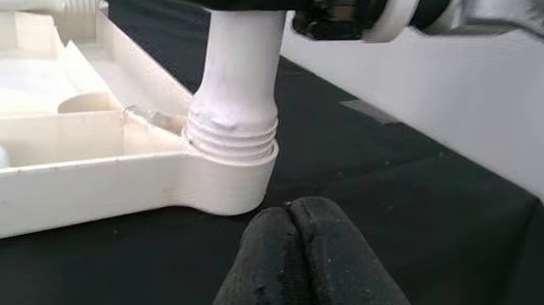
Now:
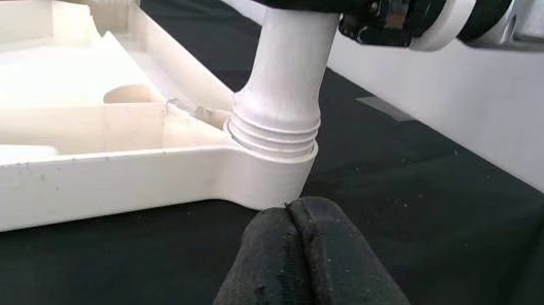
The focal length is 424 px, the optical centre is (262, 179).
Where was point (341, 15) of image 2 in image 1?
[290, 13]
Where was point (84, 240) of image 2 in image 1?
[32, 255]
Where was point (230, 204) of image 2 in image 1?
[191, 210]
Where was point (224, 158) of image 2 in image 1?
[181, 164]
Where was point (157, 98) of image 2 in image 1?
[115, 106]
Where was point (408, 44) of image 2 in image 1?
[359, 36]
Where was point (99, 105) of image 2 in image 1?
[53, 115]
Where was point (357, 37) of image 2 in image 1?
[308, 33]
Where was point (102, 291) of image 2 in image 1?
out of view
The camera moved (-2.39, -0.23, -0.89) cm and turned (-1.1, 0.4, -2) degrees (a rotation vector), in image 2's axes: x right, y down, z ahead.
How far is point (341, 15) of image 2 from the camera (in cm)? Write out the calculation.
In image 1: (290, 13)
Lens distortion: small
Without the rotation = (290, 13) rotated by (1.1, -0.4, 2) degrees = (293, 5)
Parallax in x = 293 - 341 = -48 px
Pixels from centre = 293 - 262 = 31 px
Depth = (focal length * move right - pixels from centre * move ahead) / parallax = (424 * (-2.39) - 31 * (-0.89)) / (-48) = (-1013.36 - (-27.59)) / (-48) = -985.77 / (-48) = 20.5 cm
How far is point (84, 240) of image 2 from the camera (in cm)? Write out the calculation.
In image 1: (32, 255)
Lens distortion: small
Without the rotation = (32, 255) rotated by (1.1, -0.4, 2) degrees = (26, 239)
Parallax in x = 26 - 84 = -58 px
Pixels from centre = 26 - 262 = -236 px
Depth = (focal length * move right - pixels from centre * move ahead) / parallax = (424 * (-2.39) - (-236) * (-0.89)) / (-58) = (-1013.36 - 210.04) / (-58) = -1223.4 / (-58) = 21.1 cm
